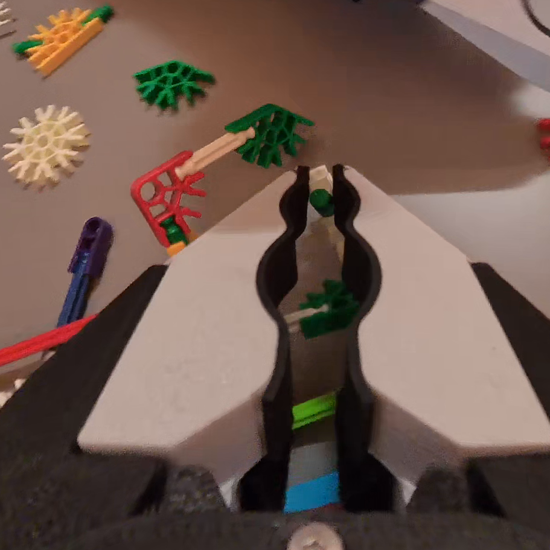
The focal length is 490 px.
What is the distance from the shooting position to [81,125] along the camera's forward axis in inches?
8.65

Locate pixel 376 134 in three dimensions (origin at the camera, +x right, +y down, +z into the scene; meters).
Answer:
(0.042, -0.057, 0.188)

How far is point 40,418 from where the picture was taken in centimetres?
7.3

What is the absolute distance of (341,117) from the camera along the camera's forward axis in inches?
7.64

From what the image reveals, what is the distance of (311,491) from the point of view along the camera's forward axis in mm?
158

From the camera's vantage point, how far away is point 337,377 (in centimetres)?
17.0

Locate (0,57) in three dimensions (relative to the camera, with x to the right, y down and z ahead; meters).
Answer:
(-0.137, -0.112, 0.250)

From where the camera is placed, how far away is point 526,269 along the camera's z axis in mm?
162

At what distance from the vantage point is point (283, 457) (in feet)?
0.55

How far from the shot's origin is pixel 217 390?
0.07 metres

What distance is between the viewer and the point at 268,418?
2.92 inches
